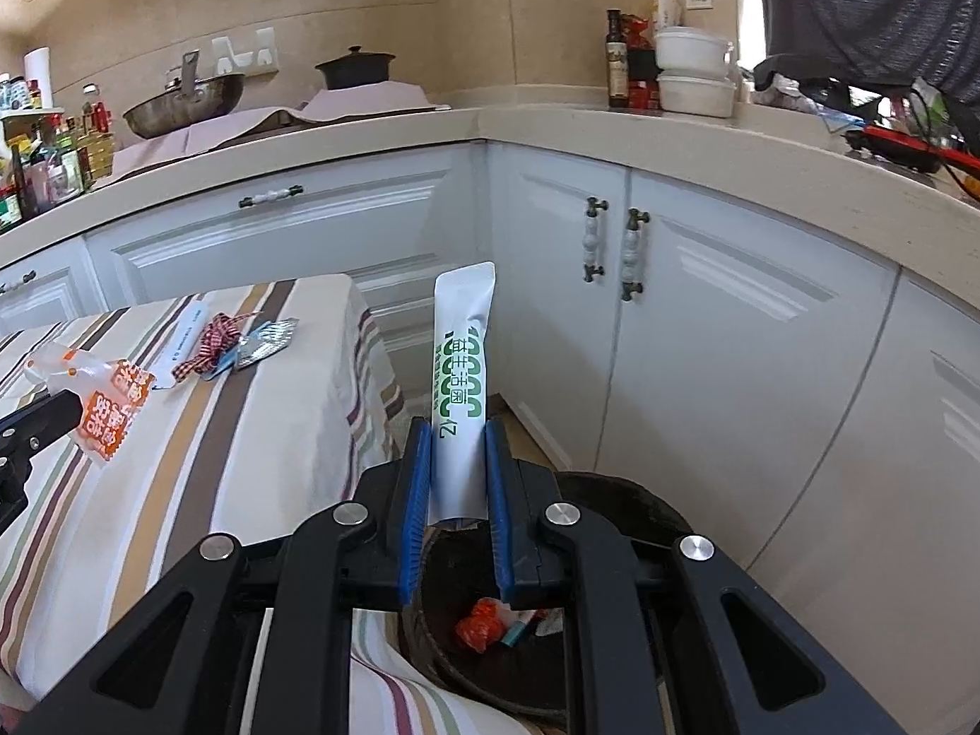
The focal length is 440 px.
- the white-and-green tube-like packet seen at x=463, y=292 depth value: 164 mm
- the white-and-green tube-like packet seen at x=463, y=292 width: 16 mm
